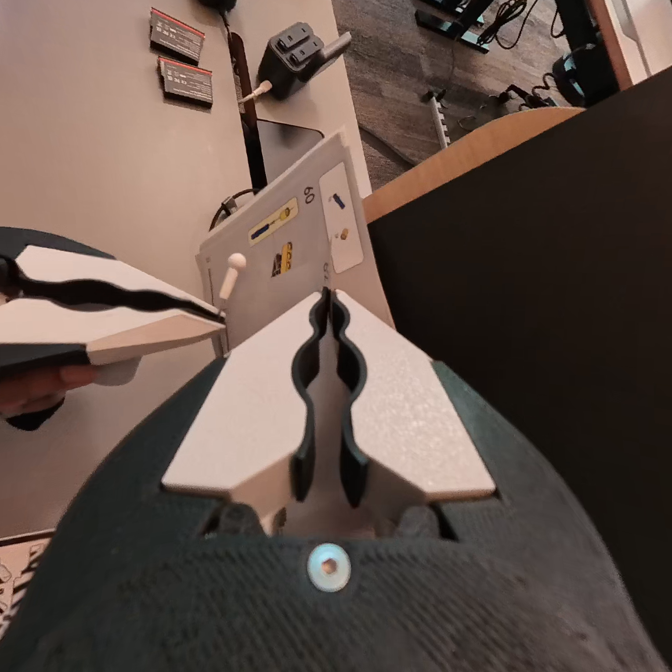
Q: What's the depth to point (176, 173)?
A: 57 cm B: 16 cm C: 24 cm D: 37 cm
A: D: 37 cm
Q: Check which of point (201, 149) and point (574, 281) is farther from the camera.
A: point (574, 281) B: point (201, 149)
A: B: point (201, 149)
Q: What's the depth of point (121, 287) in this frame?
A: 18 cm B: 29 cm C: 47 cm D: 11 cm
A: A: 18 cm
